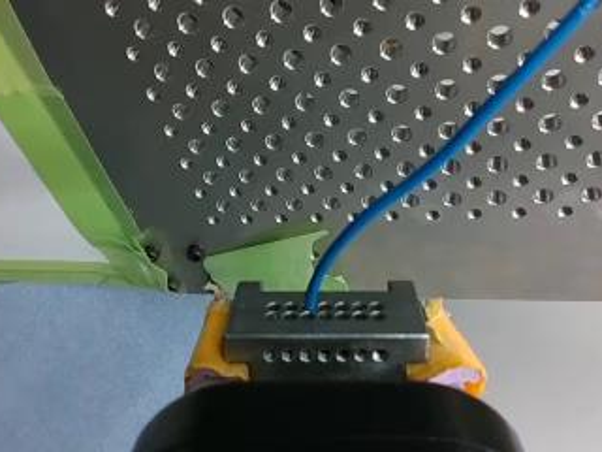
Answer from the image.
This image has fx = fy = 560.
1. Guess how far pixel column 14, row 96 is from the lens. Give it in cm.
28.6 centimeters.
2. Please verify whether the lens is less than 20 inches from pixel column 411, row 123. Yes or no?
Yes.
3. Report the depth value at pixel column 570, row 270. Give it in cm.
29.4 centimeters.
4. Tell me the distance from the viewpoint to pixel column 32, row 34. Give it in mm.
257 millimeters.
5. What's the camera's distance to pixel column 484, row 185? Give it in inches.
10.5 inches.
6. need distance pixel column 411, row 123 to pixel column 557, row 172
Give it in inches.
2.7 inches.
